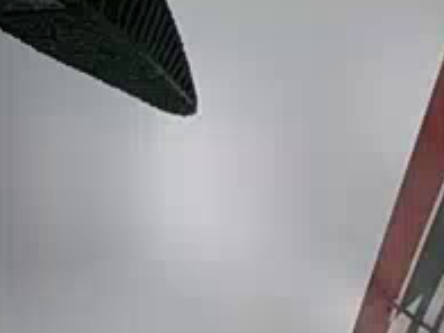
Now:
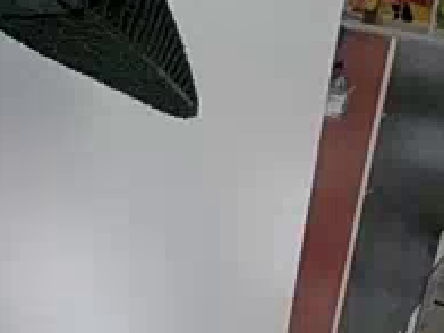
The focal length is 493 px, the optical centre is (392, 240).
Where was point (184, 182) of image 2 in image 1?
[311, 72]
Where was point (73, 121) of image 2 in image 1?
[211, 4]
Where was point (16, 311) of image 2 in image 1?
[154, 185]
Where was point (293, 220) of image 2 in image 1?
[412, 117]
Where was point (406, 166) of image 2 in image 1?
out of view
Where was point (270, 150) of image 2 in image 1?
[401, 42]
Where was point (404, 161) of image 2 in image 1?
out of view
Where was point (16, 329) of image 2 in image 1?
[154, 200]
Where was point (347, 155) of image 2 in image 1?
out of view
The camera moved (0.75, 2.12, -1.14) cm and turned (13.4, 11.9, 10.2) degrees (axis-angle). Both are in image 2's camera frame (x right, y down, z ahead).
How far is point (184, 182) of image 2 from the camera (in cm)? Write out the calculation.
Same point in image 1: (311, 72)
Lens distortion: small
With the camera's turn undone = (311, 72) rotated by (-13.4, -11.9, -10.2) degrees = (188, 213)
Parallax in y = 213 − 182 = 31 px
Pixels from centre = 213 − 240 = -27 px
Depth = (focal length × move down − pixels from centre × move ahead) ÷ parallax = (493 × 2.12 − (-27) × (-1.14)) ÷ 31 = (1045.16 − 30.78) ÷ 31 = 1014.38 ÷ 31 = 32.7 cm
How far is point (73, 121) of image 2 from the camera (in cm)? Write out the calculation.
Same point in image 1: (211, 4)
Lens distortion: small
With the camera's turn undone = (211, 4) rotated by (-13.4, -11.9, -10.2) degrees = (71, 161)
Parallax in y = 161 − 121 = 40 px
Pixels from centre = 161 − 240 = -79 px
Depth = (focal length × move down − pixels from centre × move ahead) ÷ parallax = (493 × 2.12 − (-79) × (-1.14)) ÷ 40 = (1045.16 − 90.06) ÷ 40 = 955.1 ÷ 40 = 23.9 cm
